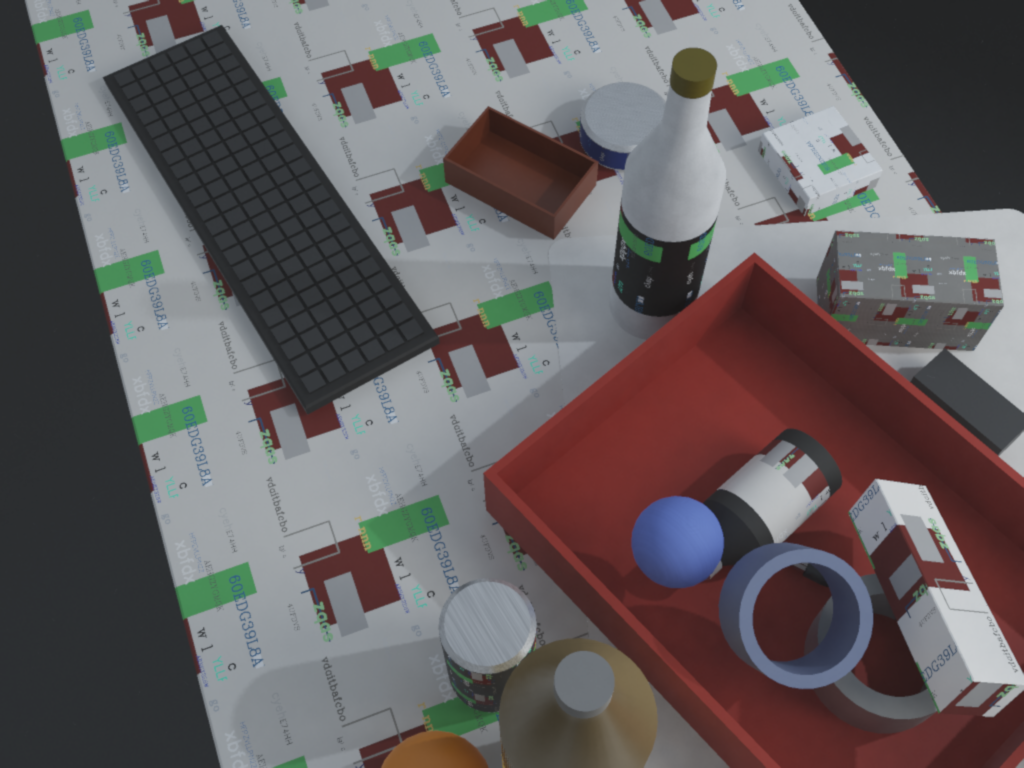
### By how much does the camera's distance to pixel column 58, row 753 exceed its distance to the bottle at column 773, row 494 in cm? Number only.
82.0

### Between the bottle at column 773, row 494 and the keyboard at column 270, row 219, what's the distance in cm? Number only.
51.3

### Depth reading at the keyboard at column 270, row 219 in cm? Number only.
108.4

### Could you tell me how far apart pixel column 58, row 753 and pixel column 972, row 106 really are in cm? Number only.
194.4

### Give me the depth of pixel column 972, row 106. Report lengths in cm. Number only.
226.8

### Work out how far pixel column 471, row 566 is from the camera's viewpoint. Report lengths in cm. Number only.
94.5

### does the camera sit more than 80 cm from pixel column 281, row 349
yes

